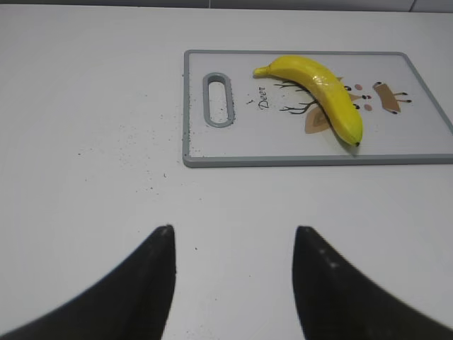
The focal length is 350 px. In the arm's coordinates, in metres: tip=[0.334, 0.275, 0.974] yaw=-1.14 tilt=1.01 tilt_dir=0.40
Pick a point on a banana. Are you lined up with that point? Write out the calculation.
Banana: pixel (298, 69)
Going straight down, the gripper lands: below the picture
Error right in the picture ≈ 0.102 m
Error up in the picture ≈ 0.351 m
Picture right, in the arm's axes = (cos(yaw), sin(yaw)) = (cos(-1.14), sin(-1.14)) = (0.418, -0.909)
Picture up, in the arm's axes = (-sin(yaw), cos(yaw)) = (0.909, 0.418)
Move = error right * picture right + error up * picture up = 0.102 * (0.418, -0.909) + 0.351 * (0.909, 0.418) = (0.362, 0.054) m
New position = tip + move = (0.334, 0.275) + (0.362, 0.054) = (0.696, 0.329) m
Distance to move = sqrt(0.362^2 + 0.054^2) = 0.366 m
Lined up (within 0.02 m)? 0.366 >= 0.02, so no
